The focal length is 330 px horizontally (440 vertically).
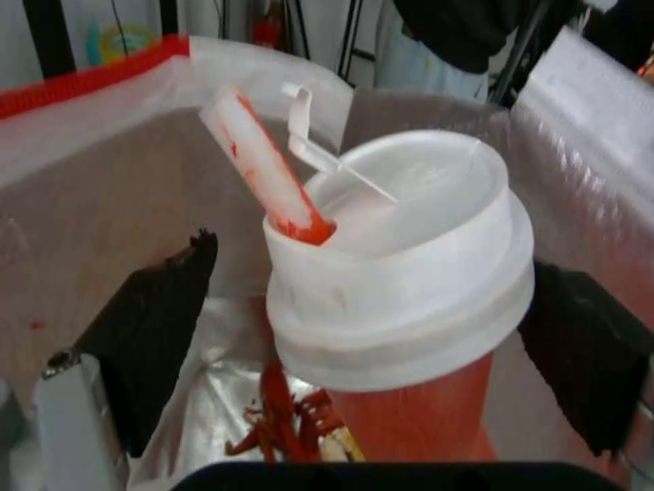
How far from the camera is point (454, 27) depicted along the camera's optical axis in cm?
78.6

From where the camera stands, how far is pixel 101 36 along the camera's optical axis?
735mm

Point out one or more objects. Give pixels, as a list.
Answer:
- white lid (402, 273)

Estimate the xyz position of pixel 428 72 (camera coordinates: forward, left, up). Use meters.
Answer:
(0.850, -0.259, 0.336)

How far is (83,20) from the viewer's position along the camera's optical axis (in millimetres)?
672

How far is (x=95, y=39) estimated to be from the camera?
0.717 m

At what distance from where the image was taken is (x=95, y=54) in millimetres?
720

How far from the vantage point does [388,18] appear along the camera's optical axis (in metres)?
0.912

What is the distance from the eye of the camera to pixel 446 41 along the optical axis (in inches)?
31.71

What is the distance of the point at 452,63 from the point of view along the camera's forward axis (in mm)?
822
